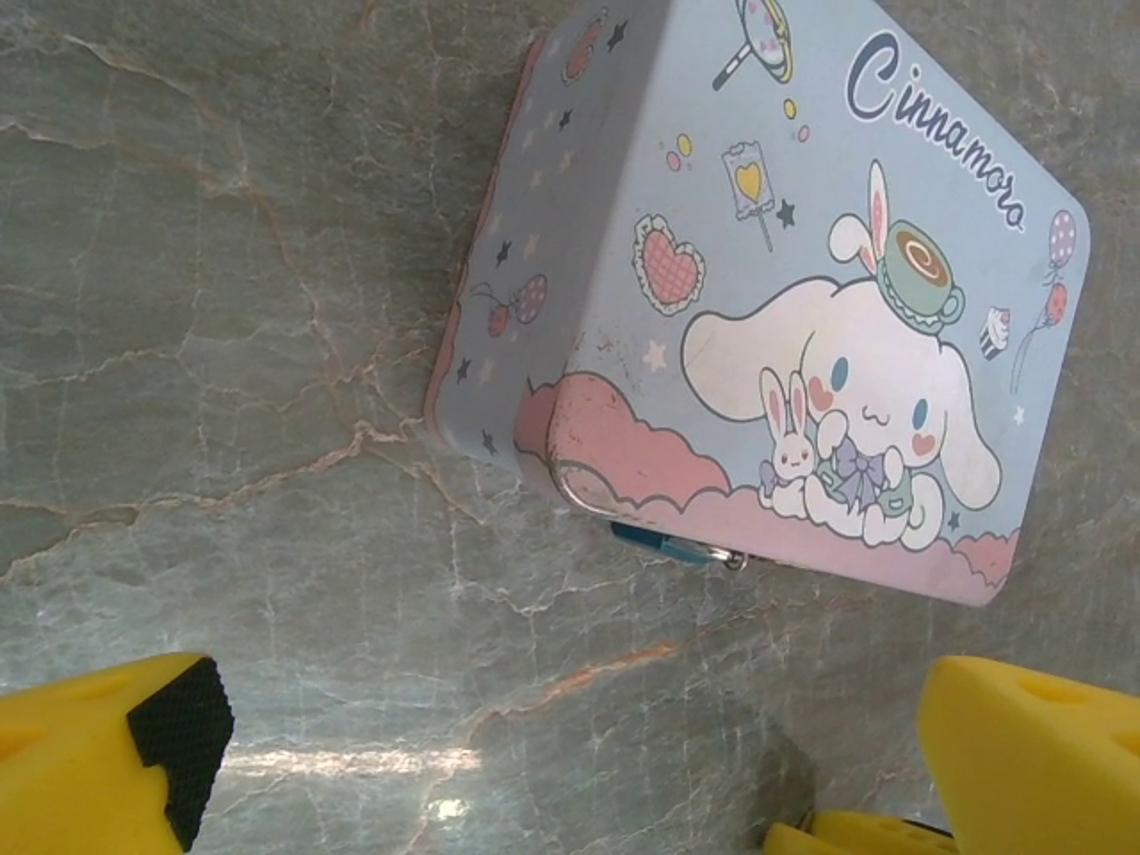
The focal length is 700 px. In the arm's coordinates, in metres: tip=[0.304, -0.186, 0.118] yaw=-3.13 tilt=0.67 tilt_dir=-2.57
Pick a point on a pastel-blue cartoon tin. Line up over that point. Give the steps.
Pastel-blue cartoon tin: pixel (802, 303)
Spot straight below the gripper: (347, 526)
Error right in the picture ≈ 0.083 m
Error up in the picture ≈ 0.054 m
Picture right, in the arm's axes = (cos(yaw), sin(yaw)) = (cos(-3.13), sin(-3.13)) = (-1.000, -0.012)
Picture up, in the arm's axes = (-sin(yaw), cos(yaw)) = (0.012, -1.000)
Move = error right × picture right + error up × picture up = 0.083 × (-1.000, -0.012) + 0.054 × (0.012, -1.000) = (-0.082, -0.055) m
Goal = tip + move = (0.304, -0.186) + (-0.082, -0.055) = (0.222, -0.241) m
Distance to move = √((-0.082)² + (-0.055)²) = 0.099 m
Lined up already (within 0.02 m)? 0.099 ≥ 0.02, so no
